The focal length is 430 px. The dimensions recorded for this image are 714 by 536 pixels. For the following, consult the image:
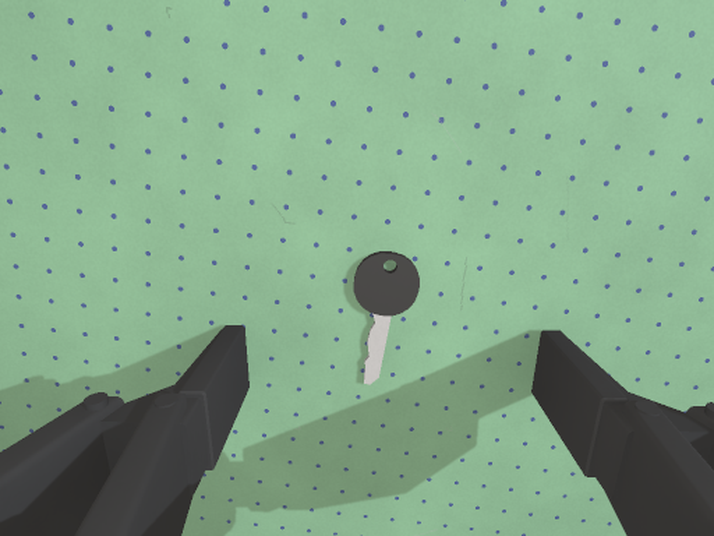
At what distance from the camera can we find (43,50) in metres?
0.110

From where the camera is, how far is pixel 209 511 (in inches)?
6.06

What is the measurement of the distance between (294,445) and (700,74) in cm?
16.0

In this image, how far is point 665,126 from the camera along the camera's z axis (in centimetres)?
11.5

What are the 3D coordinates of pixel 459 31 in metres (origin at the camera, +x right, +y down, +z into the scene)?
(0.026, -0.060, 0.108)

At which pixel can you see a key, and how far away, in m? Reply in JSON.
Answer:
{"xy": [384, 300], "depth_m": 0.127}

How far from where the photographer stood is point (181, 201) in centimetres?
12.1

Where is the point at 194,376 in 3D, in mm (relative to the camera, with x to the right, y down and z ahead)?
(-39, 26, 103)

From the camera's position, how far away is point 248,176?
11.9 centimetres

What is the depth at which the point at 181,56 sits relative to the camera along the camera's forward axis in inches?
4.34

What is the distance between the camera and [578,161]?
0.117 metres

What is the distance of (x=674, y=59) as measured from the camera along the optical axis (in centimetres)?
11.0
